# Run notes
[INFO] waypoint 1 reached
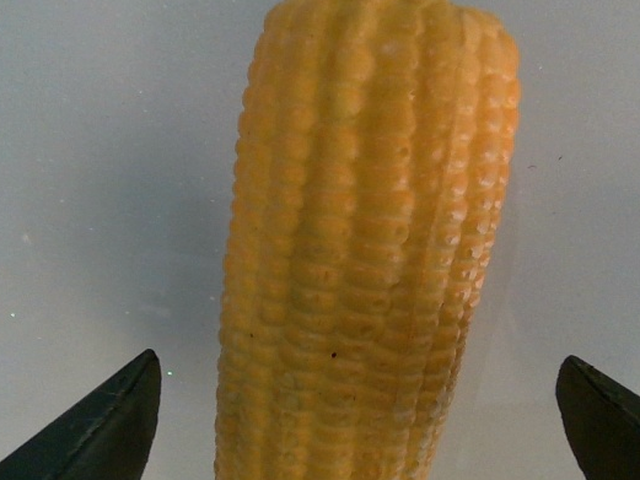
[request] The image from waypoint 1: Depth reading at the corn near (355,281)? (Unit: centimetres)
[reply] 7.8 centimetres
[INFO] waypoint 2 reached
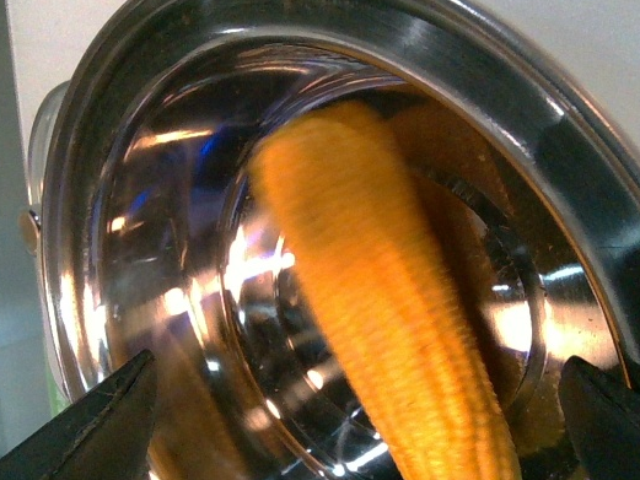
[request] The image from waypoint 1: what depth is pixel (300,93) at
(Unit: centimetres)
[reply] 7.7 centimetres
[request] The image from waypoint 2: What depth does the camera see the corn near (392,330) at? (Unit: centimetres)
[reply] 15.4 centimetres
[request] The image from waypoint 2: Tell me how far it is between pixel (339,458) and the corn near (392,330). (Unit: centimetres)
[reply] 11.9 centimetres
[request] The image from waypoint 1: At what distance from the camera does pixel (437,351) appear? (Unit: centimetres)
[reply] 8.6 centimetres
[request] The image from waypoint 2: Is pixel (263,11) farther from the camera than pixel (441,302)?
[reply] No
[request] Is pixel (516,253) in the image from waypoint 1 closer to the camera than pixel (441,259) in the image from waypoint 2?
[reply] Yes
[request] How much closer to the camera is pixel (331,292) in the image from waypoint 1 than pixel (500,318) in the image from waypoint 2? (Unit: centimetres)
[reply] 9.9 centimetres
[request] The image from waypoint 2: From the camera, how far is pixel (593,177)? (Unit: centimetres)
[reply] 8.0 centimetres
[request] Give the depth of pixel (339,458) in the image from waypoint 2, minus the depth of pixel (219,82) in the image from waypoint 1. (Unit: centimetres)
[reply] 11.1 centimetres
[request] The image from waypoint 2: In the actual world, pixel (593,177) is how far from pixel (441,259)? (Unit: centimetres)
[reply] 9.7 centimetres
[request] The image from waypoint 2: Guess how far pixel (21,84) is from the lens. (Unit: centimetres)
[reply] 44.2 centimetres
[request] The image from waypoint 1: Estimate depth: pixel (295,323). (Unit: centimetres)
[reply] 8.2 centimetres
